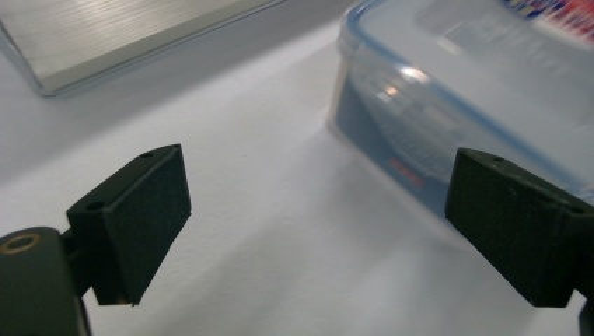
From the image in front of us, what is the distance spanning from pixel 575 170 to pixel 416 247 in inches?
4.73

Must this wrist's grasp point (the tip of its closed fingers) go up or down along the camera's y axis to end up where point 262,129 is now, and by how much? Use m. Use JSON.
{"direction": "up", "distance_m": 0.025}

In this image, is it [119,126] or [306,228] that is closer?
[306,228]

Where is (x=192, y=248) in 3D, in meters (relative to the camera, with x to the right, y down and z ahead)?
(-0.048, 0.037, 0.139)

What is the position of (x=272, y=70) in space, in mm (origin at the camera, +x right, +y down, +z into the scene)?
(-17, -65, 204)

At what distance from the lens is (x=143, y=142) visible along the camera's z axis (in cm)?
16.6

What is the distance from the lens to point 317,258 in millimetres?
141

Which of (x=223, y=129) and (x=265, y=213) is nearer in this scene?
(x=265, y=213)

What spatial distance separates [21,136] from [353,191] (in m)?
0.180

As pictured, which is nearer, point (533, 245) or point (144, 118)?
point (533, 245)

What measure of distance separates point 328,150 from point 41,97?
0.170 m

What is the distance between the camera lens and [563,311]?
0.425ft

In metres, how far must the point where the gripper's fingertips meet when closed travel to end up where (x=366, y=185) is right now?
0.060

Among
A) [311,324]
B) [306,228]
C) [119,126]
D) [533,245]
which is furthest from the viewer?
[119,126]

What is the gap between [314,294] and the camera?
0.435 ft

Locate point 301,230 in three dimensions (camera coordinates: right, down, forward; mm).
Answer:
(2, 30, 148)

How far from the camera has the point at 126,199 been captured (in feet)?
0.227

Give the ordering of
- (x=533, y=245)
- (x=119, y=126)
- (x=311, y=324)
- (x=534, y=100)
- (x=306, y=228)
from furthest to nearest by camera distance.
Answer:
(x=534, y=100) → (x=119, y=126) → (x=306, y=228) → (x=311, y=324) → (x=533, y=245)

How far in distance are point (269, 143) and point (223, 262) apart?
0.228ft

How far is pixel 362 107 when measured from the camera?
0.513 ft

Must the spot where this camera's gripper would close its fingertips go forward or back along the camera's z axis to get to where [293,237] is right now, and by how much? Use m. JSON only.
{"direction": "forward", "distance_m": 0.034}

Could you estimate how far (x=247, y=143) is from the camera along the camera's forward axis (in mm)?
172

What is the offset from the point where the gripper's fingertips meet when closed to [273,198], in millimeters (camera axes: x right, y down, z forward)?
(-22, 13, 44)

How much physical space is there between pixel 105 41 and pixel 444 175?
0.208m

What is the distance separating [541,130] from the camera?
19.7 centimetres

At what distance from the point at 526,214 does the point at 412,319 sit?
0.262ft

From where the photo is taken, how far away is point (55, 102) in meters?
0.175
